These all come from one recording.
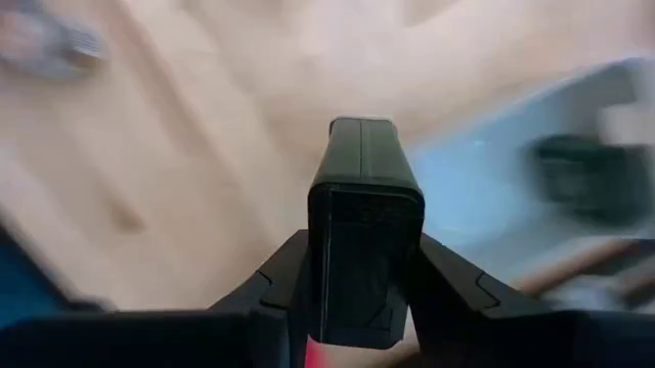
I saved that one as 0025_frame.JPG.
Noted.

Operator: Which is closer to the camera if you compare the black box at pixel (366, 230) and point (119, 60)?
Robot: The black box at pixel (366, 230)
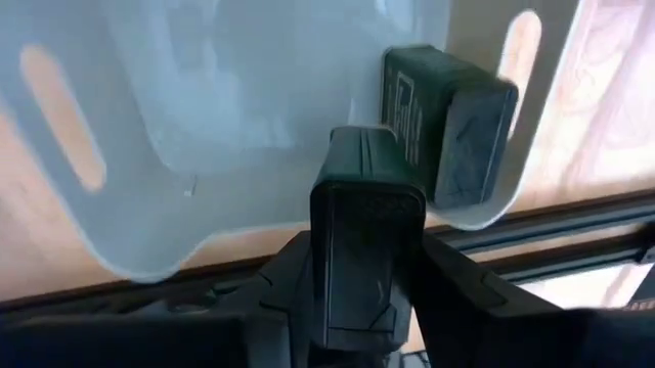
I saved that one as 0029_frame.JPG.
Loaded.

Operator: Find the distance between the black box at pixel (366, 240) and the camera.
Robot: 87 millimeters
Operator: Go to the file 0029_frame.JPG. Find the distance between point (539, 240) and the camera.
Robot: 284 millimeters
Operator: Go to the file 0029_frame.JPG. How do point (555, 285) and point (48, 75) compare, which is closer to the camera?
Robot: Point (48, 75)
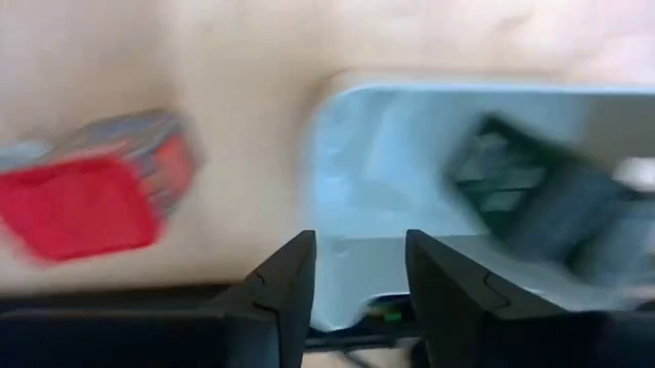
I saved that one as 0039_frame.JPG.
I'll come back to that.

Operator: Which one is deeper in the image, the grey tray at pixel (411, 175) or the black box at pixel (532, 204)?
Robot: The grey tray
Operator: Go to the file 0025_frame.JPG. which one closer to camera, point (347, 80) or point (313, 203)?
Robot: Point (313, 203)
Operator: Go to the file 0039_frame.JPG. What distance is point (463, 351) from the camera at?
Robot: 70 millimeters
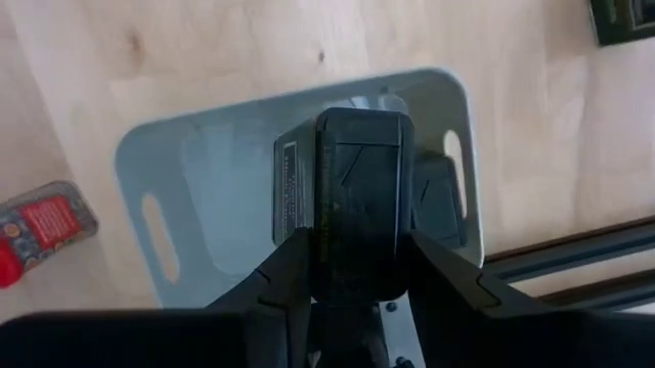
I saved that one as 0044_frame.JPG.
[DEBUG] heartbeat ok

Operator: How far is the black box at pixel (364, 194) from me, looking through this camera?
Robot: 95 millimeters
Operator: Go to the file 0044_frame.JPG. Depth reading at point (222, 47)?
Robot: 239 millimeters
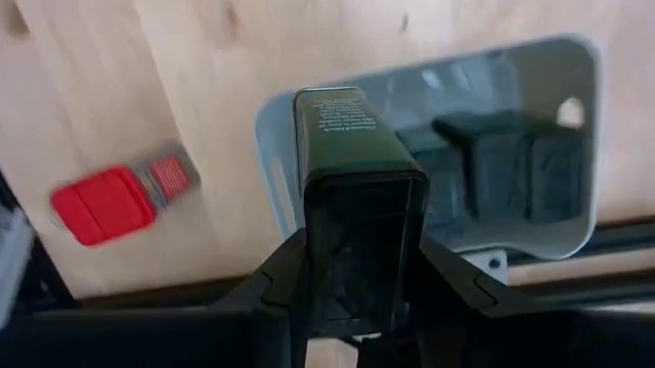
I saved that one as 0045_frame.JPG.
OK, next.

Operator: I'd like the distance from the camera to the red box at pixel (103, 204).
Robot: 222 millimeters
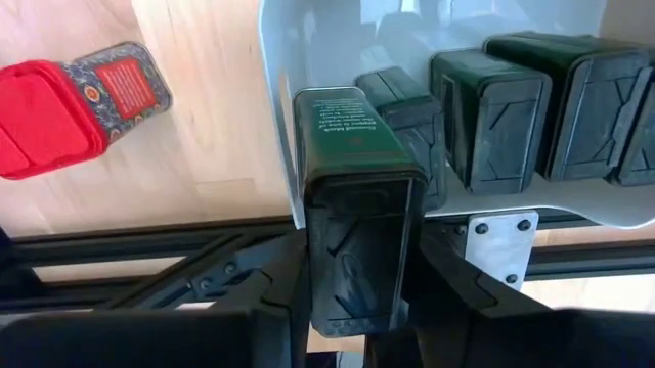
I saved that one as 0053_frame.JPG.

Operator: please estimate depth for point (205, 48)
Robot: 211 millimeters
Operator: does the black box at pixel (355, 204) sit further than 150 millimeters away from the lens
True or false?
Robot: False
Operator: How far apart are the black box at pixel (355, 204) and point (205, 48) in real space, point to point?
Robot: 180 millimeters
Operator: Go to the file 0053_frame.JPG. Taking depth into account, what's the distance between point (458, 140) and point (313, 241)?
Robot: 114 millimeters
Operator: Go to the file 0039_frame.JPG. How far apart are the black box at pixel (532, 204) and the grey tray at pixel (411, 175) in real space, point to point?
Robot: 83 millimeters
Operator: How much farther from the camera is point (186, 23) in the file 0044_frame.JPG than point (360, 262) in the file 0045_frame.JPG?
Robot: 145 millimeters
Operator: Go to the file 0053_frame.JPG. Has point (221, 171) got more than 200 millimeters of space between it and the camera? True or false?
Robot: True
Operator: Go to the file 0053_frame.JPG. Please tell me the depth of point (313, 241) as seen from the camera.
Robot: 84 millimeters
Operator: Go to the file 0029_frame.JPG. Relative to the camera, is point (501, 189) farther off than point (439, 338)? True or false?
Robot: True
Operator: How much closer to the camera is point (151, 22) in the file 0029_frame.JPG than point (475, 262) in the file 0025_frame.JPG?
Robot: 162 millimeters
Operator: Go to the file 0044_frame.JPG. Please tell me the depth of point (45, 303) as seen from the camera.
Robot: 263 millimeters
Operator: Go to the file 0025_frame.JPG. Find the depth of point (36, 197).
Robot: 274 millimeters
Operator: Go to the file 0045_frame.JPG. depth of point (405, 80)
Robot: 258 millimeters
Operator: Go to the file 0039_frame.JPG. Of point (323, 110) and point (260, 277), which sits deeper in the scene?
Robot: Point (323, 110)
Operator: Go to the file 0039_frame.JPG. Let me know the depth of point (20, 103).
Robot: 191 millimeters
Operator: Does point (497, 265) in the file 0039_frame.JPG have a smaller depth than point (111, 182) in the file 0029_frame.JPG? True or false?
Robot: False
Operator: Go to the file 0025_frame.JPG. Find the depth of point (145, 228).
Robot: 290 millimeters
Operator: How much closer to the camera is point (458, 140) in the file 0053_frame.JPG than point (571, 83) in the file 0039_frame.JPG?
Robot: 53 millimeters
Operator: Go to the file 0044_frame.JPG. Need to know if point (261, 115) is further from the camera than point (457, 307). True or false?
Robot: True
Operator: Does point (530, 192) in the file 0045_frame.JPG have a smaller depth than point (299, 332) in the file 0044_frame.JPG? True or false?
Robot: False
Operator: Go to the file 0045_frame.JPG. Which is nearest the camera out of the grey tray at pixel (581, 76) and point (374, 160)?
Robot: Point (374, 160)
